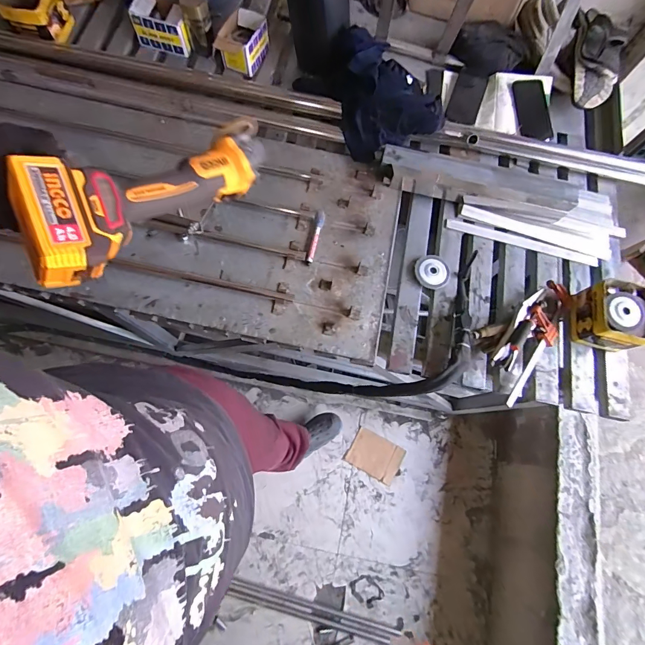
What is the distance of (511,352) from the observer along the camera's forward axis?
707 millimetres

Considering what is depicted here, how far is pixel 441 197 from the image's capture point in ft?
2.698

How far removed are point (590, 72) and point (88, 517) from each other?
1249 mm

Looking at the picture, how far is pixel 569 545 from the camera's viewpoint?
3.560 ft

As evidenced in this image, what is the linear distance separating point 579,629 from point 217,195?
1501 mm

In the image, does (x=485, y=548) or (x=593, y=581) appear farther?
(x=485, y=548)

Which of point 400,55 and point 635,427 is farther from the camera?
point 635,427

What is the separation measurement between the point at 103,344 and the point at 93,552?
1.254 metres

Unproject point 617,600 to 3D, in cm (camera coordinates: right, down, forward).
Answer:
(95.8, 90.3, 114.7)

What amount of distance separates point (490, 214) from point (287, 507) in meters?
1.250

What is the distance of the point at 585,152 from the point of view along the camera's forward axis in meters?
0.849

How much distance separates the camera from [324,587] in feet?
4.334

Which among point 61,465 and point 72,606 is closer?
point 72,606

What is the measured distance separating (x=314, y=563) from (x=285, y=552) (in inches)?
4.65

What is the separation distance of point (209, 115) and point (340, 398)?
1146mm

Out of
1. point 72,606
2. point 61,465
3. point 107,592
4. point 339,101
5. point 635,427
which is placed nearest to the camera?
point 72,606

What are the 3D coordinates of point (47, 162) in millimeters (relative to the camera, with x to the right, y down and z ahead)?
(-267, -156, 343)

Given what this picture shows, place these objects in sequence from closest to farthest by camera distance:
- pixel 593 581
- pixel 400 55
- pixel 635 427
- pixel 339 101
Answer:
1. pixel 339 101
2. pixel 400 55
3. pixel 593 581
4. pixel 635 427

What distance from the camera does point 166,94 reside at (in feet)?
2.786

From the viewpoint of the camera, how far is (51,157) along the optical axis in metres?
0.346

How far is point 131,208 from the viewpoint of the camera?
0.408m

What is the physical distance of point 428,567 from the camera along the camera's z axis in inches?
54.06

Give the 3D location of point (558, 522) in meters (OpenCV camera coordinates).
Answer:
(0.738, 0.627, 1.106)
